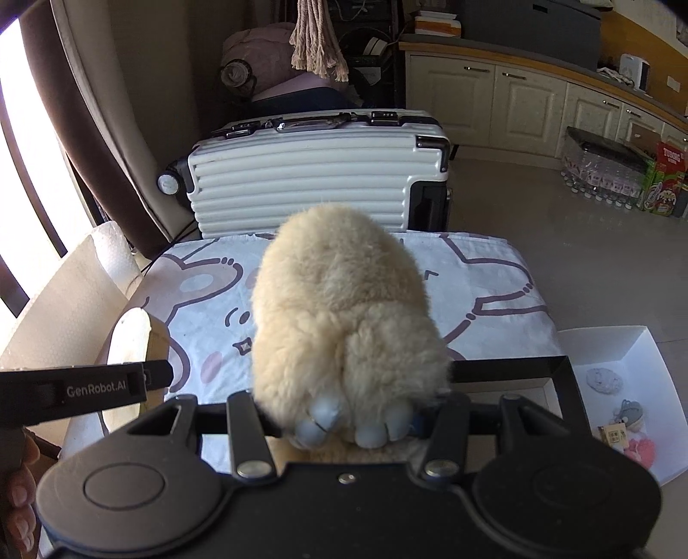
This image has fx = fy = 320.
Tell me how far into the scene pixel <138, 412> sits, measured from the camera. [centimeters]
15.8 centimeters
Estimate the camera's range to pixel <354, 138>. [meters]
0.464 meters
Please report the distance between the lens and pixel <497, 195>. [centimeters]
102.4 centimeters
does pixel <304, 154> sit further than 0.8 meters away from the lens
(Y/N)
N
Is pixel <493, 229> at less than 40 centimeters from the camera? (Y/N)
N
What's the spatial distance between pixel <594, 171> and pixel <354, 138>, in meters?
1.120 meters
